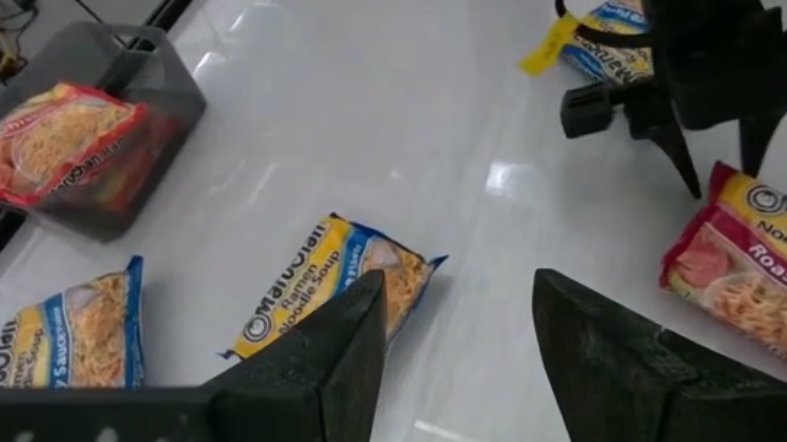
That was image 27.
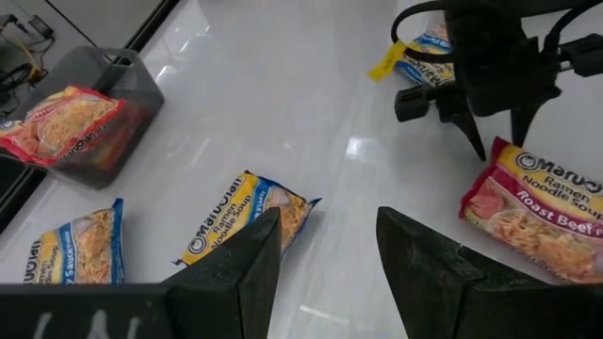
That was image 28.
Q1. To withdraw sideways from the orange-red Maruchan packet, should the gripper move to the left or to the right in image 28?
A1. left

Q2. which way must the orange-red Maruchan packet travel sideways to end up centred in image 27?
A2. left

